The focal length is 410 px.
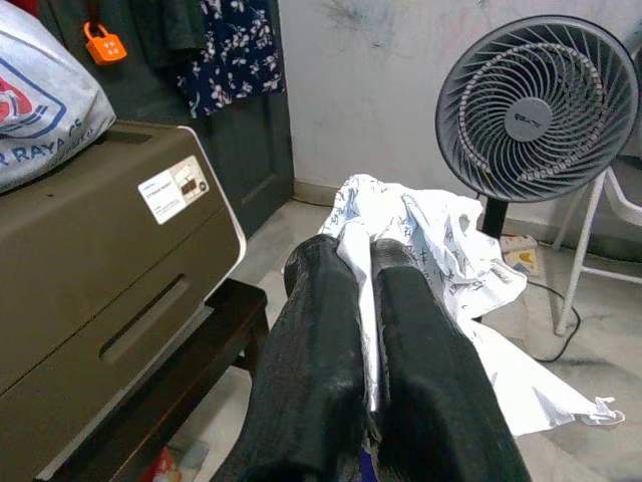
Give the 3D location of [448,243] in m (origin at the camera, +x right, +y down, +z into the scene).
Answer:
(0.033, 0.001, 0.104)

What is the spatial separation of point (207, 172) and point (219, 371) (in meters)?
0.293

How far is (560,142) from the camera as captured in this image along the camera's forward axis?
591 mm

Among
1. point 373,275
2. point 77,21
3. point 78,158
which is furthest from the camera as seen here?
point 77,21

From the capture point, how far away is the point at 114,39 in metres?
0.848

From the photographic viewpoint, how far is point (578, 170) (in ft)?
1.963

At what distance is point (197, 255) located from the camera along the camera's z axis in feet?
1.700

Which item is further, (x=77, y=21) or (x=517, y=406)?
(x=77, y=21)

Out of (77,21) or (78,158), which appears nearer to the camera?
(78,158)

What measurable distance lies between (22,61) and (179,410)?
44.7 centimetres

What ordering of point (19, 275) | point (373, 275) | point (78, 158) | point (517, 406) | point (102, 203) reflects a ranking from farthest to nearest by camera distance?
1. point (78, 158)
2. point (102, 203)
3. point (19, 275)
4. point (517, 406)
5. point (373, 275)

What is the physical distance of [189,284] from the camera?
1.655ft

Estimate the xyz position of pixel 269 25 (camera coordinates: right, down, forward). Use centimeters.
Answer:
(-15.3, -63.7, 121.0)

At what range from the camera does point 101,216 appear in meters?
0.417

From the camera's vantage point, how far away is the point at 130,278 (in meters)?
0.440

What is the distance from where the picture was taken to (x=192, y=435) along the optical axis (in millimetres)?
920

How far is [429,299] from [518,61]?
62.1 cm

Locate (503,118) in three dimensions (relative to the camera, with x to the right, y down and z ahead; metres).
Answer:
(0.272, -0.180, 0.606)

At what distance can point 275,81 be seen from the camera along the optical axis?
1.285m

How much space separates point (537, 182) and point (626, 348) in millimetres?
715

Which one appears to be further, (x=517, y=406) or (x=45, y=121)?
(x=45, y=121)

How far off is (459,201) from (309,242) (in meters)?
0.049

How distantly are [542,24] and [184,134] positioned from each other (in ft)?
1.624
